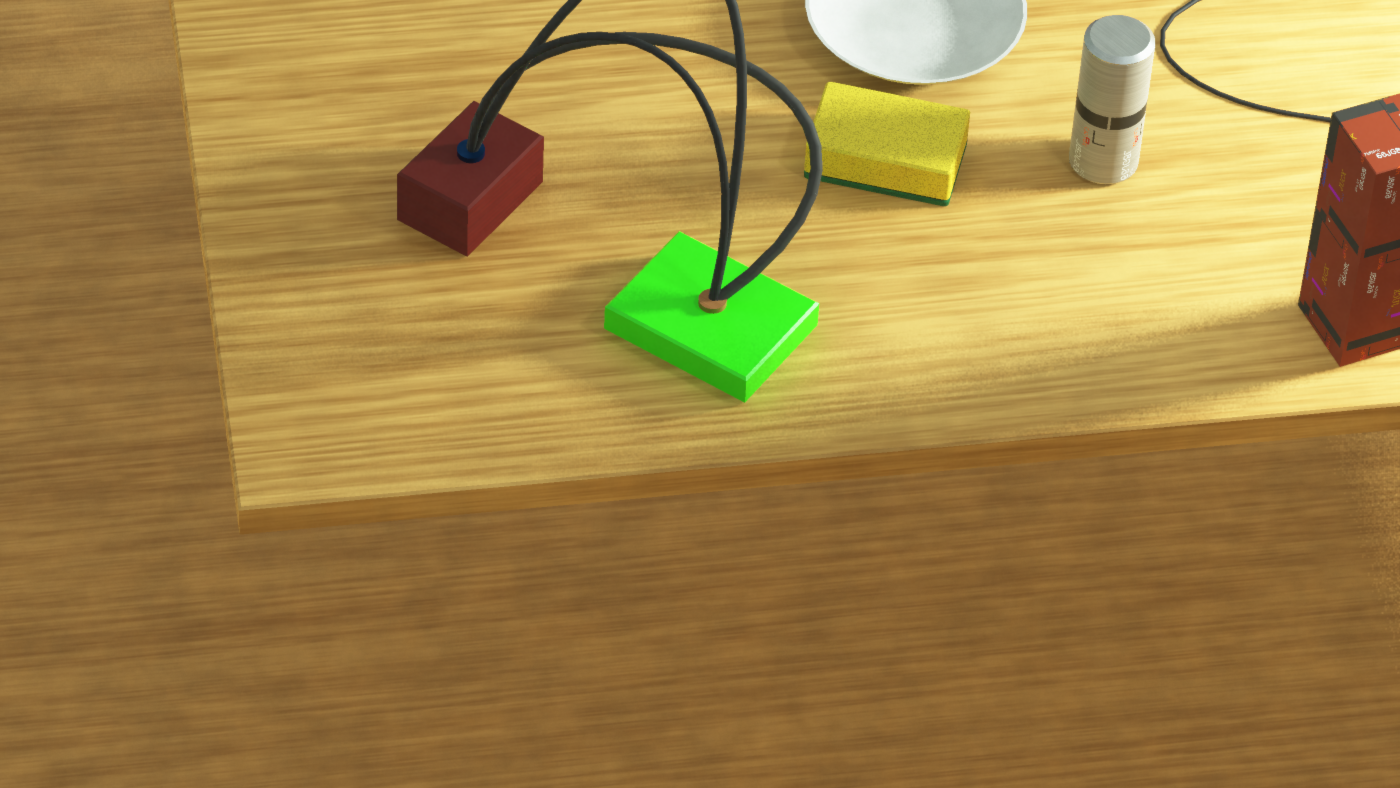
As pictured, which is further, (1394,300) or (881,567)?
(881,567)

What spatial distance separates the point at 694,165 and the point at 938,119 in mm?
188

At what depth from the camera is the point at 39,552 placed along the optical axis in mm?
4749

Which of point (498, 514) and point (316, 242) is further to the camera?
point (498, 514)

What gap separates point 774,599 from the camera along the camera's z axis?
4747mm

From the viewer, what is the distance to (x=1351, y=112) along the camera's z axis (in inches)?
154.91

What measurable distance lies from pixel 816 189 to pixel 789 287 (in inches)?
3.89

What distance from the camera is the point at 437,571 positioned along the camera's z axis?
4.753m

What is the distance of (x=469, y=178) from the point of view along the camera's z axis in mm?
4064

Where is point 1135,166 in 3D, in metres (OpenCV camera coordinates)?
(0.330, -0.172, 4.160)

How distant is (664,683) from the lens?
4679 mm

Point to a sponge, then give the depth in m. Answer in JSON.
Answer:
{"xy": [889, 143], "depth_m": 4.129}

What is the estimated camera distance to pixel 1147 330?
13.321ft

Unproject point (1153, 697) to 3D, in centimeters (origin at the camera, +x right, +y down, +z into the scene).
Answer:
(38.7, 25.9, 469.1)

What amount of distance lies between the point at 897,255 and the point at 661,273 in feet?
0.612

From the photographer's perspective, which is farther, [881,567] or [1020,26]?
[881,567]

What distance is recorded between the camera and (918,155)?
4.122 metres

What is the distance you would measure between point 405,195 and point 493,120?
0.292ft
